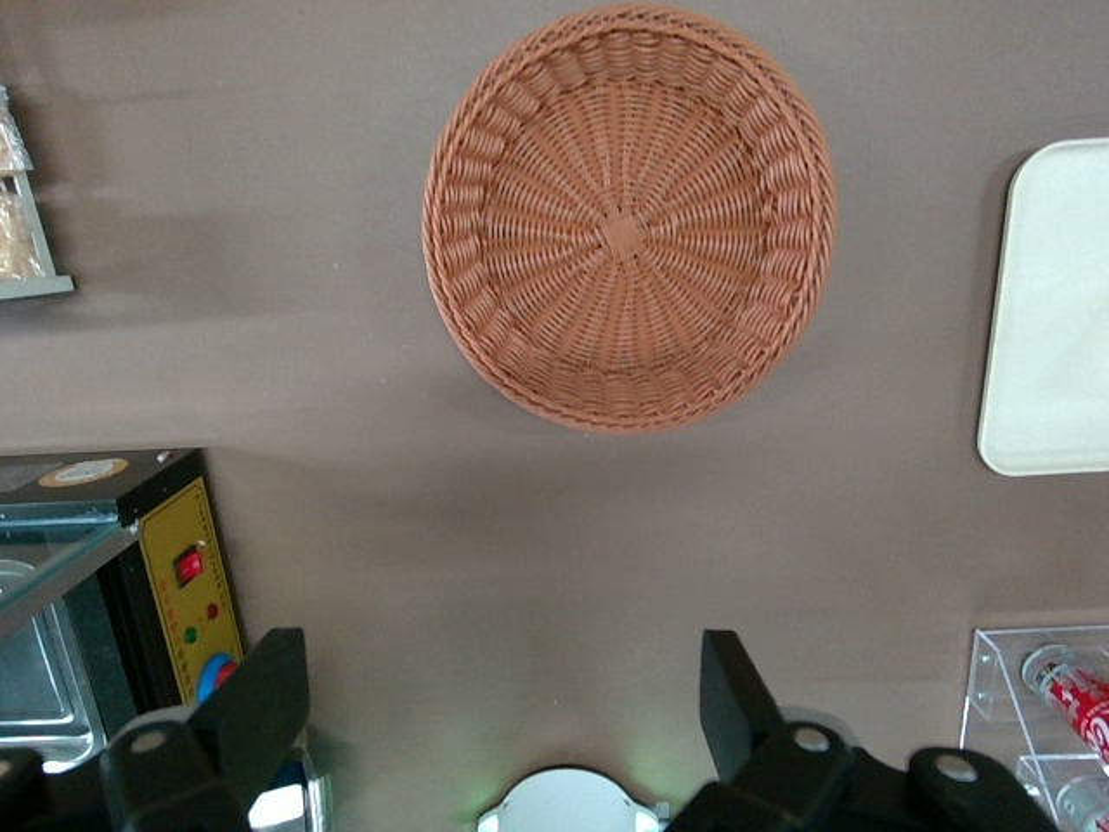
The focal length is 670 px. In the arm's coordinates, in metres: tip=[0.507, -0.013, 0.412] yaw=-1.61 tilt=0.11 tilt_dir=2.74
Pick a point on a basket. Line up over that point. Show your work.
Basket: pixel (626, 217)
Spot straight below the gripper: (560, 359)
Offset right in the picture ≈ 0.053 m
Offset up in the picture ≈ 0.109 m
Picture right, in the arm's axes = (cos(yaw), sin(yaw)) = (cos(-1.61), sin(-1.61)) = (-0.039, -0.999)
Picture up, in the arm's axes = (-sin(yaw), cos(yaw)) = (0.999, -0.039)
Move = offset right * picture right + offset up * picture up = 0.053 * (-0.039, -0.999) + 0.109 * (0.999, -0.039) = (0.107, -0.057) m
Target = tip + move = (0.507, -0.013) + (0.107, -0.057) = (0.614, -0.070) m
Distance to move = sqrt(0.107^2 + (-0.057)^2) = 0.121 m
Lined up before moving (within 0.02 m)? 0.121 >= 0.02, so no
